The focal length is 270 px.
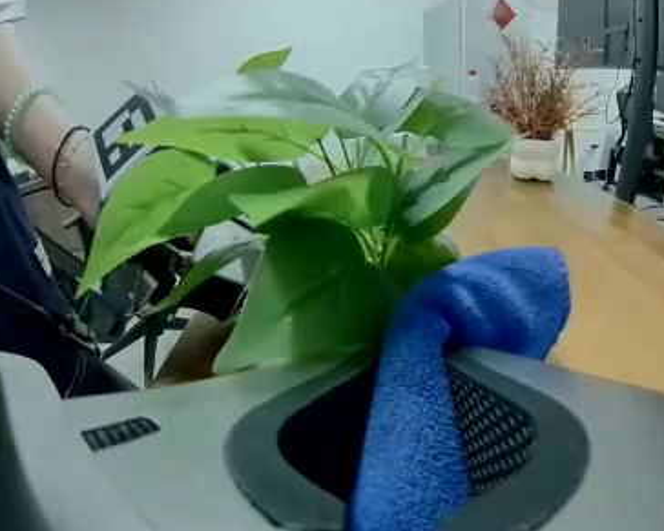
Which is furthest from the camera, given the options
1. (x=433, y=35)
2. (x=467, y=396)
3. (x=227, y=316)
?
(x=433, y=35)

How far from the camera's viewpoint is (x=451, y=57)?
1.21m

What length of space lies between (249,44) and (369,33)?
85.7 cm

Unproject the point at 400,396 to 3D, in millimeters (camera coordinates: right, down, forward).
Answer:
(18, 40, 79)

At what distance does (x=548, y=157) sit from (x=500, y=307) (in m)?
0.47

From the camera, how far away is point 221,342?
0.803 feet

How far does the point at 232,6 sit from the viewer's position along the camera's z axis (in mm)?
1452

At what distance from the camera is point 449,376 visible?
0.276 ft

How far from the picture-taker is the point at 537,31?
1179mm

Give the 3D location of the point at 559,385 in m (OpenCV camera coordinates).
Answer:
(0.059, 0.037, 0.058)

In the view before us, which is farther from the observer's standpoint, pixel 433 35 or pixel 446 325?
pixel 433 35

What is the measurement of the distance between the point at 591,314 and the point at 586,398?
0.625 feet

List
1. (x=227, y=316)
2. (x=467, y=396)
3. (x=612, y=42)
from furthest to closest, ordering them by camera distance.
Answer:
(x=612, y=42), (x=227, y=316), (x=467, y=396)

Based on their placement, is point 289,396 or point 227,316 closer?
point 289,396

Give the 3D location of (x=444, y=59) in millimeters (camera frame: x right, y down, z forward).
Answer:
(626, -1269, 1293)

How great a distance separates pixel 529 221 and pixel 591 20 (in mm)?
827

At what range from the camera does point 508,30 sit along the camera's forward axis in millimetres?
978

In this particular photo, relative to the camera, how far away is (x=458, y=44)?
1104 mm

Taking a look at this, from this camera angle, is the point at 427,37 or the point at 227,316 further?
the point at 427,37

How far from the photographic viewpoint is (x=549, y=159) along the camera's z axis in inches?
14.42

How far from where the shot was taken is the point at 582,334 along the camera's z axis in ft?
0.52

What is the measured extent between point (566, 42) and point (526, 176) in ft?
2.39

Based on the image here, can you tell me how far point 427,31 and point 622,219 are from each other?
1.90 meters
